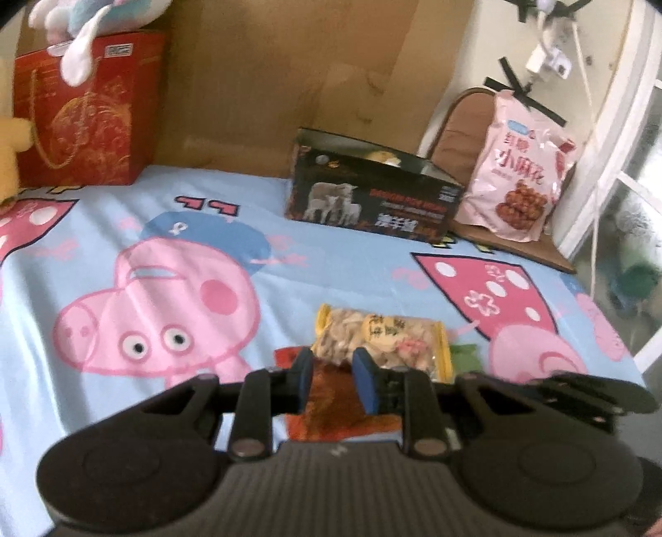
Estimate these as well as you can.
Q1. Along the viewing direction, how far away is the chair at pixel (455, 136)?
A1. 44.1 cm

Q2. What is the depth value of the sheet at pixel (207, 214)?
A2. 29.3 cm

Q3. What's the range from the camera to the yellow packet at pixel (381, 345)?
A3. 18.2 cm

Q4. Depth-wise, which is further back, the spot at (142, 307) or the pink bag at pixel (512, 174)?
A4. the pink bag at pixel (512, 174)

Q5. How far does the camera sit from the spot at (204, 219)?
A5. 28.5 cm

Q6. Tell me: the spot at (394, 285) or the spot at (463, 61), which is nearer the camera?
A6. the spot at (394, 285)

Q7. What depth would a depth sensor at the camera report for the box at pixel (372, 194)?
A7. 32.2 cm

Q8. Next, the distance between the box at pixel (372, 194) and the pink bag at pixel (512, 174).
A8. 25.5 cm

